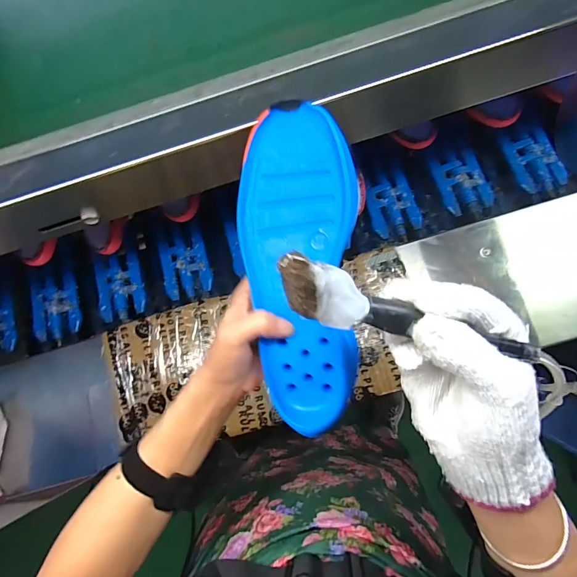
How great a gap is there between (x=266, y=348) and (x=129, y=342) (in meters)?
0.453

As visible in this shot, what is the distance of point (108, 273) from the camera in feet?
2.384

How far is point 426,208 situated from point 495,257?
11.54 inches

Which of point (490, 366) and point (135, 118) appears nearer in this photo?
point (490, 366)

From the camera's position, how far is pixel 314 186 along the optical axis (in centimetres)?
28.5

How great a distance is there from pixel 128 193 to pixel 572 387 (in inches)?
30.37

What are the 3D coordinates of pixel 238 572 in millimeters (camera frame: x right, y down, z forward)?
(-44, 250, 319)

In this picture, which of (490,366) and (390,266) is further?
(390,266)

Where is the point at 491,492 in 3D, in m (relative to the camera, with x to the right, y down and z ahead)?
(0.129, 0.129, 0.230)

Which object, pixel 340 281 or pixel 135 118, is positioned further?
pixel 135 118

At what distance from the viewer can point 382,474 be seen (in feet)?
1.759

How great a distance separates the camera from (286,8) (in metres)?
0.332

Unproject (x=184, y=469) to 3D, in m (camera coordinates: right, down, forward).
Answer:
(-0.093, 0.163, 0.327)

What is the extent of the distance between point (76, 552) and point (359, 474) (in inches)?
12.97

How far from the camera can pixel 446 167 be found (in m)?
0.709

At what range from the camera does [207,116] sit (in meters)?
0.301

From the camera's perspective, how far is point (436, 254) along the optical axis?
646 millimetres

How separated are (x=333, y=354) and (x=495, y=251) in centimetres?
47.6

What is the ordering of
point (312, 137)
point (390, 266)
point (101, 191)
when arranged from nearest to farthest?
point (312, 137) → point (390, 266) → point (101, 191)

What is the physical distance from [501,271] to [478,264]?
42 mm

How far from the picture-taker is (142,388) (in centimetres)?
64.9

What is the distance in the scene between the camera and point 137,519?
1.018 ft

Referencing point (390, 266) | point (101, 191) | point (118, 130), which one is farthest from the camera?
point (101, 191)
